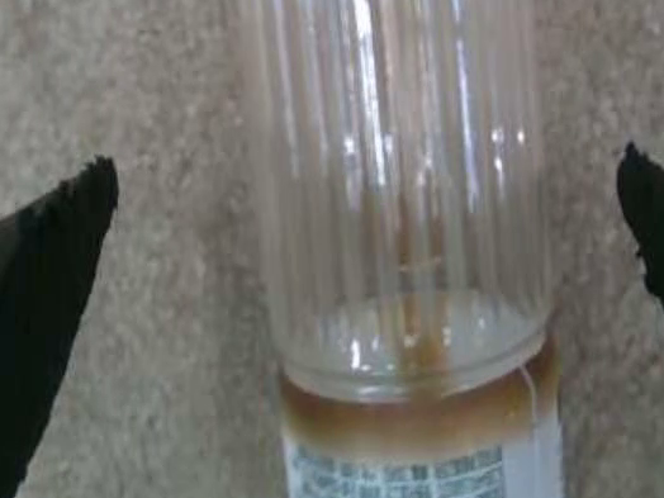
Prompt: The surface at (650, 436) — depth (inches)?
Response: 5.7 in

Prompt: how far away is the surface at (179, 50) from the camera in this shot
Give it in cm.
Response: 14.6 cm

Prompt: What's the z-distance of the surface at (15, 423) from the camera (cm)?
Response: 8.9 cm

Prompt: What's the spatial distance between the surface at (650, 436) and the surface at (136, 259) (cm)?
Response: 12.7 cm

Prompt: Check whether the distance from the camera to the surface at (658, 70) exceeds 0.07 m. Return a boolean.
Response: True

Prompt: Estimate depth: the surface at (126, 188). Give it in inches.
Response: 6.1 in

